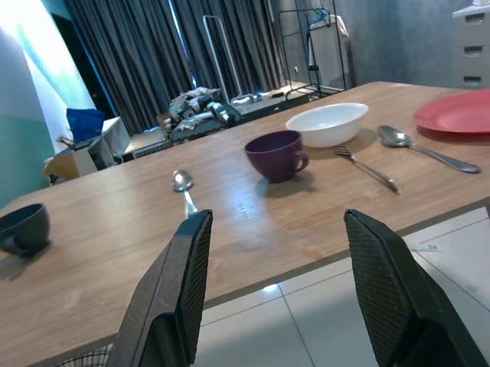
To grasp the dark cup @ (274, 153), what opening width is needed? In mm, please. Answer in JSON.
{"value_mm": 76}
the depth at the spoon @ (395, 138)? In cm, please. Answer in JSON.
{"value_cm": 49.5}
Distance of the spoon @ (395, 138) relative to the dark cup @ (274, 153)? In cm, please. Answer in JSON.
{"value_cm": 20.6}
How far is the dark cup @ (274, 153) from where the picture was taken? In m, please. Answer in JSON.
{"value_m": 0.452}
